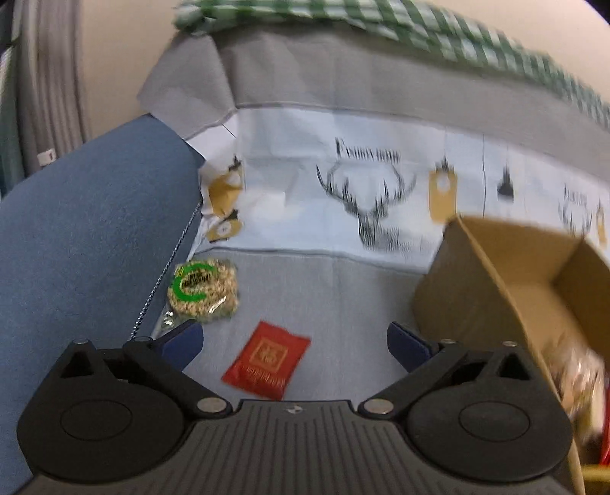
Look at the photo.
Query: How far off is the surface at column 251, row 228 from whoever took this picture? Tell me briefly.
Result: The depth is 397 mm.
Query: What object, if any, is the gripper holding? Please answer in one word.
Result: Nothing
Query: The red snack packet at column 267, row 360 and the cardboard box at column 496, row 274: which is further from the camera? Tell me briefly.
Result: The red snack packet is further away.
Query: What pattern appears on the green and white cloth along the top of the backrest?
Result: The cloth has a checked gingham pattern.
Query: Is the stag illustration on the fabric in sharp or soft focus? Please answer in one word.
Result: Soft
